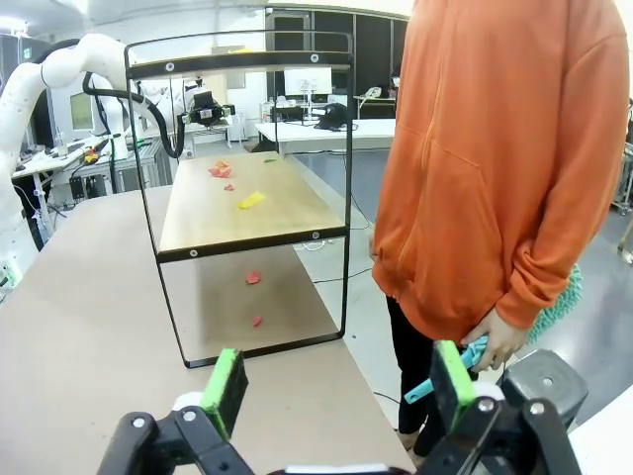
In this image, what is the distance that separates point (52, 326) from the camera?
0.46 metres

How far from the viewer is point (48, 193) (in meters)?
2.05

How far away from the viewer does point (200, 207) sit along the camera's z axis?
436mm

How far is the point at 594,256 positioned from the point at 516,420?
2983 millimetres

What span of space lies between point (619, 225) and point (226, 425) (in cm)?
409.7

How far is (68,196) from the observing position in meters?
2.09

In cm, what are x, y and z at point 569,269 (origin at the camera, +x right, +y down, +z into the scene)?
(38.1, 3.6, 43.8)

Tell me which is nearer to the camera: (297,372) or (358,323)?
(297,372)

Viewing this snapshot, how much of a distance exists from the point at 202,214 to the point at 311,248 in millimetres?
2087

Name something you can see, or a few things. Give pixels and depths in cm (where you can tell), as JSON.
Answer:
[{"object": "shelf", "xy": [232, 214], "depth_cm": 41.4}, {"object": "teal duster", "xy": [465, 361]}]

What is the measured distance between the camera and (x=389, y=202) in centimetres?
67.4

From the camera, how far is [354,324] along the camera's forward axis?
177.2 centimetres

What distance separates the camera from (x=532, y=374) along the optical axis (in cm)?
89.3

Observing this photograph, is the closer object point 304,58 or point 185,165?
point 304,58

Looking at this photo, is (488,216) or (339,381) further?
(488,216)

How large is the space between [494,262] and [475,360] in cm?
18.3

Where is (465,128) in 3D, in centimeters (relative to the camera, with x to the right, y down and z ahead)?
(22.3, -17.5, 47.7)

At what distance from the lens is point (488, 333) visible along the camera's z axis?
55.1 centimetres
